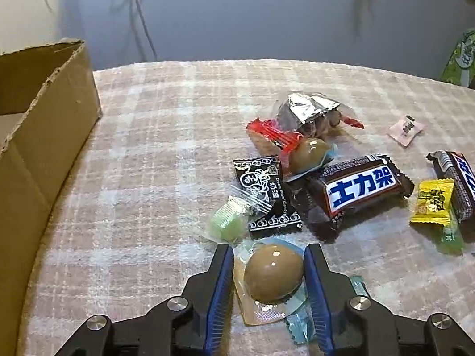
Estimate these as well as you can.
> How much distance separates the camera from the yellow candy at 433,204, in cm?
15.9 centimeters
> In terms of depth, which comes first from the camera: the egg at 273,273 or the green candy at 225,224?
the egg
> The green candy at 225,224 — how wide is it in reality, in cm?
2.7 centimeters
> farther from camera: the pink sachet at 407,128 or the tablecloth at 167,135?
the pink sachet
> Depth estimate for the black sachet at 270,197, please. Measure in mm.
148 millimeters
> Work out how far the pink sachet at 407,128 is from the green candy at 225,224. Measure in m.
0.186 meters
